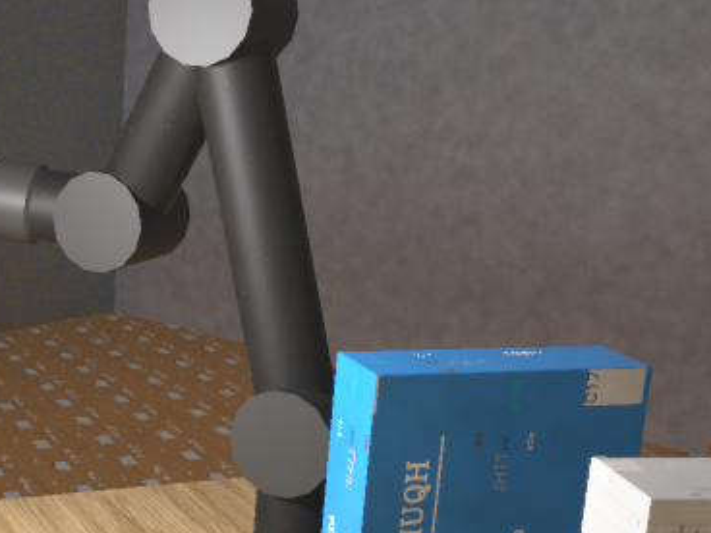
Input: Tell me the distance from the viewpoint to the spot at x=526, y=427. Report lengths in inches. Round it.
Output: 32 in
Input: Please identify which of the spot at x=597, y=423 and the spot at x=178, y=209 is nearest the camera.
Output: the spot at x=597, y=423
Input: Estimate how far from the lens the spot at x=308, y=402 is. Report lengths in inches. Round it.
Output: 35 in
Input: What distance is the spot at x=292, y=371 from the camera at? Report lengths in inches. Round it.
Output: 36 in
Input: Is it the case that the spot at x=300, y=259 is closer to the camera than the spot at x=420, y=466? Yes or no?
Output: no
